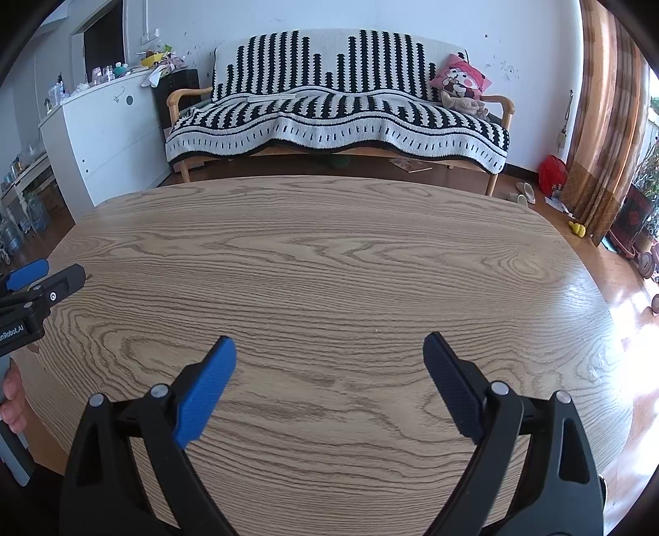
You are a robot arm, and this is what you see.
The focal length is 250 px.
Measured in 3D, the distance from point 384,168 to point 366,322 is 1.481 meters.
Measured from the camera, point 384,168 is 1.509 meters away.
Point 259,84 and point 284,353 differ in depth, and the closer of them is point 284,353.
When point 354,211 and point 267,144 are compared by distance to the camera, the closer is point 354,211.
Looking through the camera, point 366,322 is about 0.240 meters away.
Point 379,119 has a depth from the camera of 0.869 meters.
